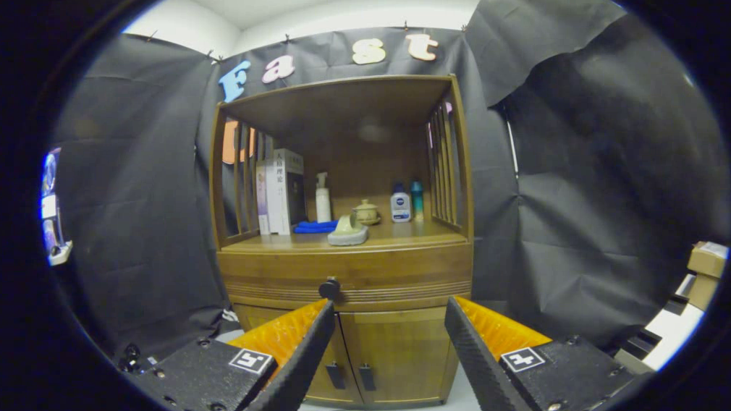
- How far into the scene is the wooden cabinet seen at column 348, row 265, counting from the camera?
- Depth: 435 millimeters.
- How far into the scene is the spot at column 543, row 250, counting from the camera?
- Depth: 751 millimeters.
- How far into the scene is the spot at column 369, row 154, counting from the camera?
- Depth: 800 millimeters.
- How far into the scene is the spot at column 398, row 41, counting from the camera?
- Depth: 1034 millimeters.
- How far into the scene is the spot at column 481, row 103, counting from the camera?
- Depth: 1008 millimeters.
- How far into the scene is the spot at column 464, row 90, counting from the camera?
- Depth: 1023 millimeters.
